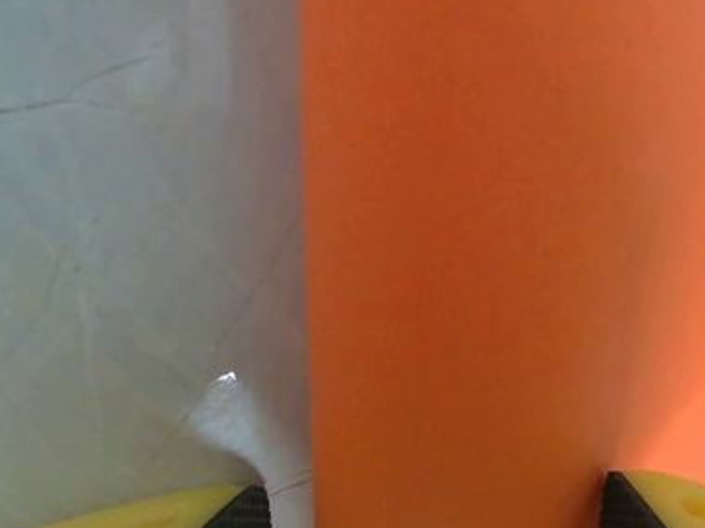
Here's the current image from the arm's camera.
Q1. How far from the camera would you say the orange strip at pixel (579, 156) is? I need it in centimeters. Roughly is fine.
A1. 8

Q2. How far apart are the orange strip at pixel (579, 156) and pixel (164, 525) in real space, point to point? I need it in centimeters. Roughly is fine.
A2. 6

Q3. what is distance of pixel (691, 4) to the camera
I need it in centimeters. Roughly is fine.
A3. 8

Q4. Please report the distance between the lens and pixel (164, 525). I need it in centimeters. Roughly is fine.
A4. 8

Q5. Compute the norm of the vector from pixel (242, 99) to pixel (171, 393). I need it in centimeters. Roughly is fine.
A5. 3

